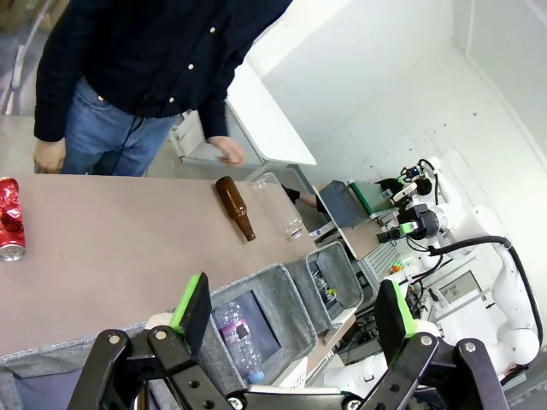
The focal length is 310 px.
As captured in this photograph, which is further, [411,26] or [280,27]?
[411,26]

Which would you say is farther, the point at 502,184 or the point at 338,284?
the point at 502,184

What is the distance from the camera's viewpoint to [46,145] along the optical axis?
54.0cm

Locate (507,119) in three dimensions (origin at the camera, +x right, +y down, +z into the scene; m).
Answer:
(2.413, -0.933, 2.457)

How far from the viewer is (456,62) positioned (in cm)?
271.1

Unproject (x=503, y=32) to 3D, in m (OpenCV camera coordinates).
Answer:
(2.023, -1.559, 1.840)

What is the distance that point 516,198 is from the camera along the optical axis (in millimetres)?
2437

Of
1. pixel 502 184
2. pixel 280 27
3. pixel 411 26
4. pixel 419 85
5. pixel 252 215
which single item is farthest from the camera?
pixel 419 85

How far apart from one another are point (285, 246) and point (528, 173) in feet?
9.57

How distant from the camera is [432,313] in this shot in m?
2.03

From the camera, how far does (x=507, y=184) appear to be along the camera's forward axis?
2493 mm

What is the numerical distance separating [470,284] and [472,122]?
165.4 cm

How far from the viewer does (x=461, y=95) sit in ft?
8.94

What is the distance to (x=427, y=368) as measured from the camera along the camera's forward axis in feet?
0.28

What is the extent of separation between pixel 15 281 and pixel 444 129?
3.48 meters

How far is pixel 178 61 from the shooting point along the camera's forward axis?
0.56m

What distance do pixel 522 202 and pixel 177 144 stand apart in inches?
130.67

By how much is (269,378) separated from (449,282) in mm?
2522

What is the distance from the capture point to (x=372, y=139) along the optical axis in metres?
3.30

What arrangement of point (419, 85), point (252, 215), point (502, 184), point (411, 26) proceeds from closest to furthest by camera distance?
point (252, 215)
point (411, 26)
point (502, 184)
point (419, 85)

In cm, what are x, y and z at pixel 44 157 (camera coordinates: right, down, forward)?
(-51.2, -11.6, 55.2)

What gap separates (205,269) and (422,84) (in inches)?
128.81

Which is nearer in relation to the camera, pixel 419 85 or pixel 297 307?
pixel 297 307
